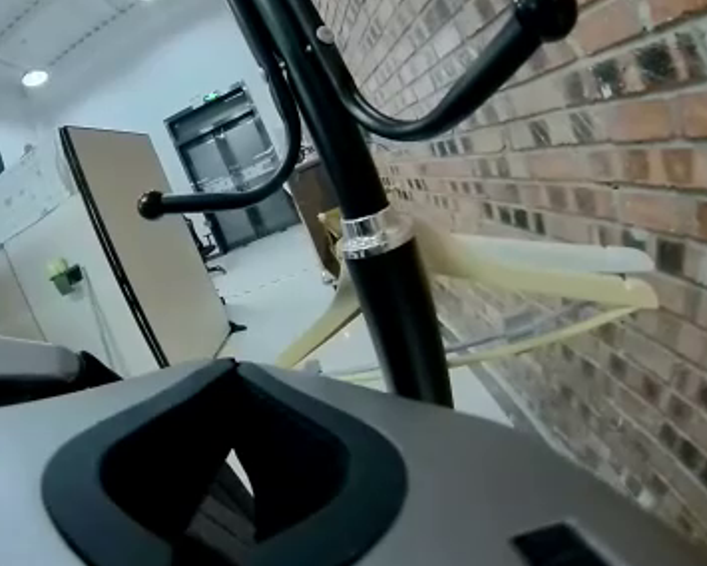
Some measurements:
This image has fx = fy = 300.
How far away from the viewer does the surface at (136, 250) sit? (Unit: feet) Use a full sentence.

The range from the camera to the surface at (136, 250) is 4.5 feet.

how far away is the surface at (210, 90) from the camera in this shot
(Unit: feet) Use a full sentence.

The estimated depth of the surface at (210, 90) from the camera is 13.4 feet.

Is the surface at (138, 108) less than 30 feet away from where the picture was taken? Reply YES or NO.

YES

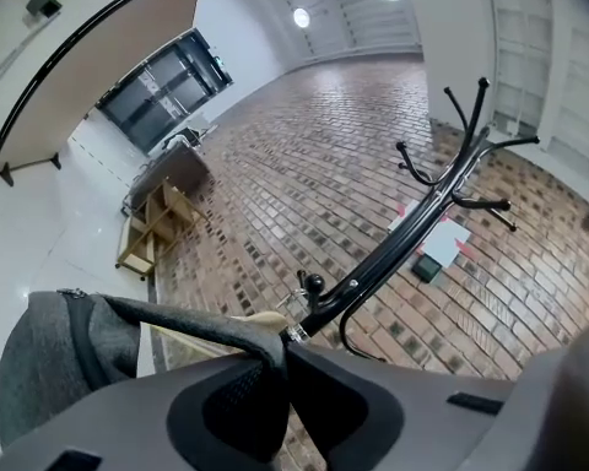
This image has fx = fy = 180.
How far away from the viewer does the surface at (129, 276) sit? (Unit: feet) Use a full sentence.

The range from the camera to the surface at (129, 276) is 3.5 feet.

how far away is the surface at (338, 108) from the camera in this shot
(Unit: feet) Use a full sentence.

The estimated depth of the surface at (338, 108) from the camera is 5.3 feet.

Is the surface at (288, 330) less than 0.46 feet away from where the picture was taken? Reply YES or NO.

NO

